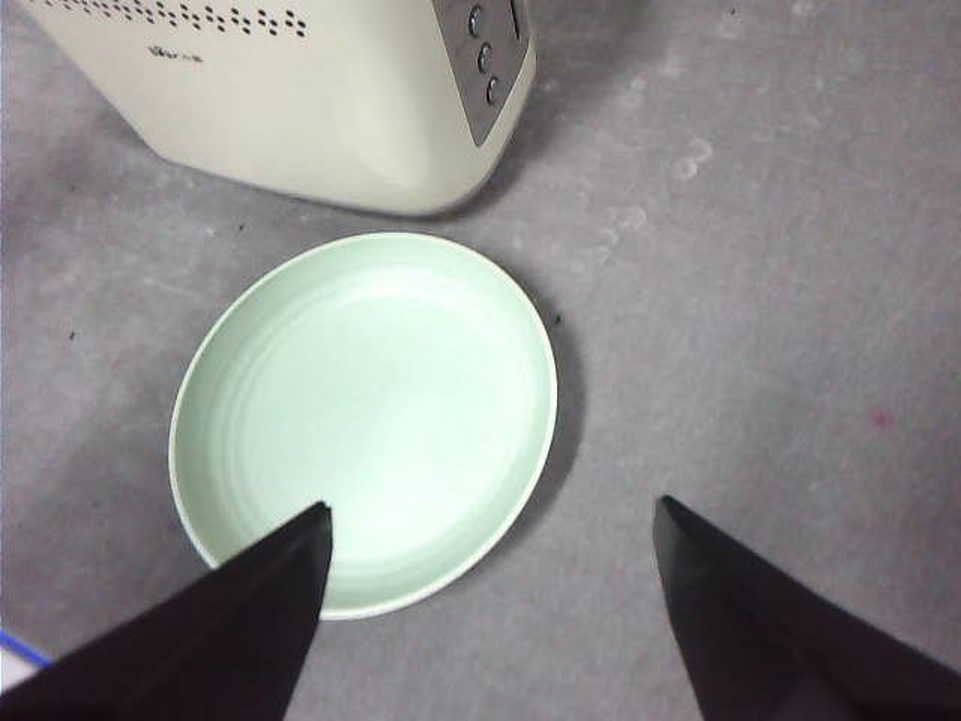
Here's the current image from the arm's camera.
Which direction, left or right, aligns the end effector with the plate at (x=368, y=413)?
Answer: left
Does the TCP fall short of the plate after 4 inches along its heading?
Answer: Yes.
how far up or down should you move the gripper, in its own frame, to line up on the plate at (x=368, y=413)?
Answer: Down by 3.3 inches.
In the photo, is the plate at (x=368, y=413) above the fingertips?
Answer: Yes.
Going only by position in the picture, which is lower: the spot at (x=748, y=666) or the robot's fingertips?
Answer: The spot at (x=748, y=666).
